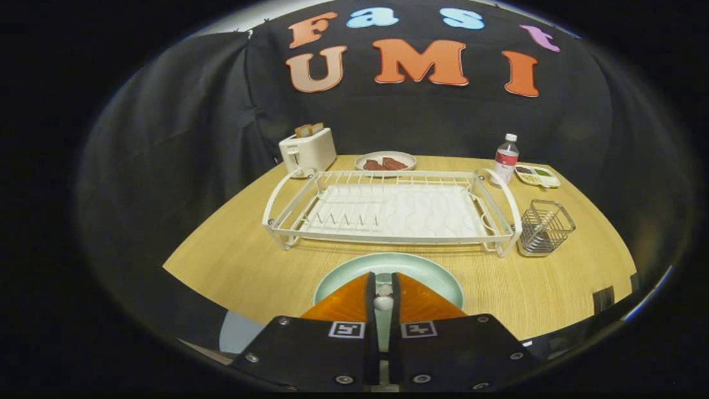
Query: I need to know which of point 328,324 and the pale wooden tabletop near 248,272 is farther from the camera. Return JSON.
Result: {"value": "pale wooden tabletop near 248,272"}
